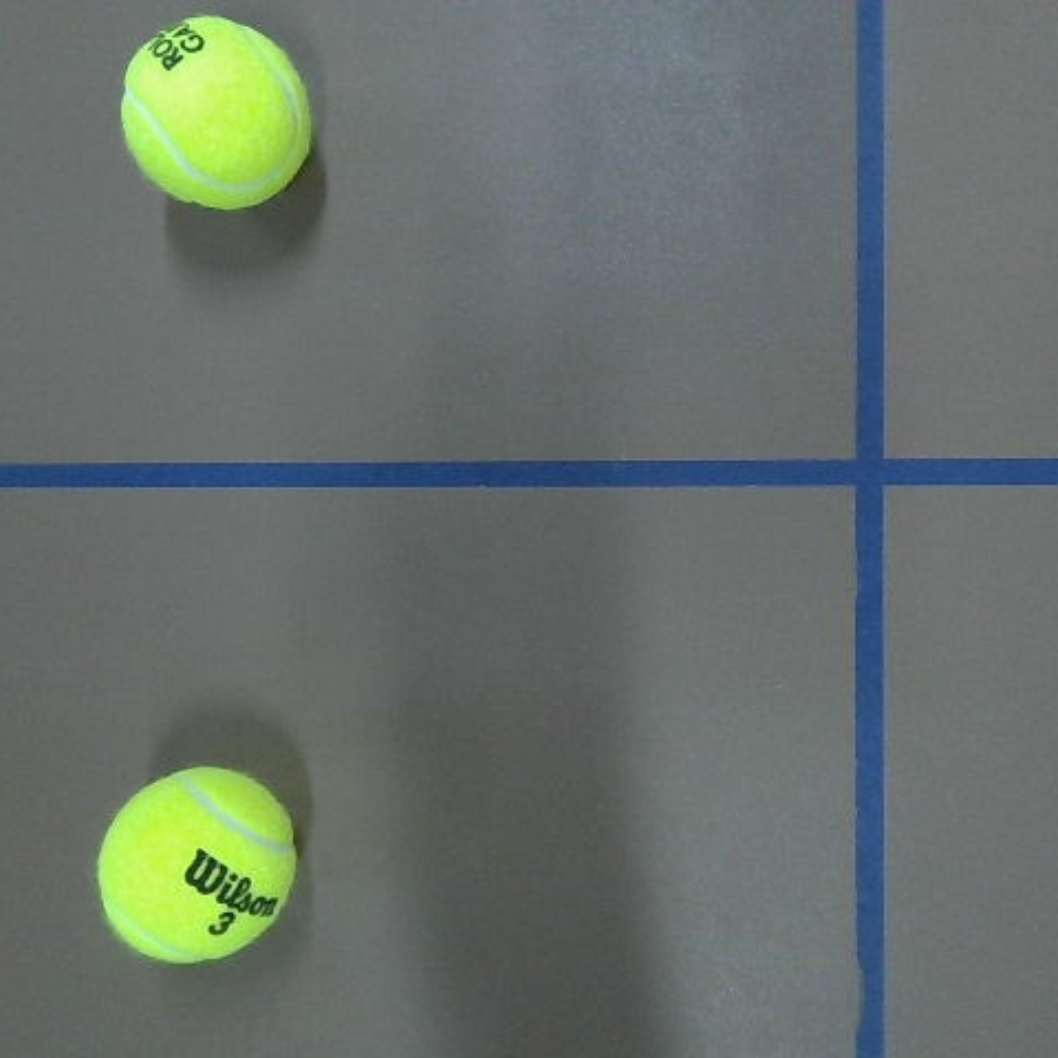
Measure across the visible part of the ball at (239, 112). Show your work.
Actual size ≈ 6.7 cm
Opposite edges: (122, 112), (309, 112)
Apparent size = 309 - 122 = 187 px
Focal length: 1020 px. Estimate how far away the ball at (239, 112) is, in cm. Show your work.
Depth = focal length × actual size / apparent size = 1020 × 6.7 / 187 = 36.5 cm
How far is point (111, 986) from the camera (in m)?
0.41
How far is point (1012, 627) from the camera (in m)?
0.38
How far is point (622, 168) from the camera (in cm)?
40.4
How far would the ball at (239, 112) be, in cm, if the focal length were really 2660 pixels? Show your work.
Depth = focal length × actual size / apparent size = 2660 × 6.7 / 187 = 95.3 cm
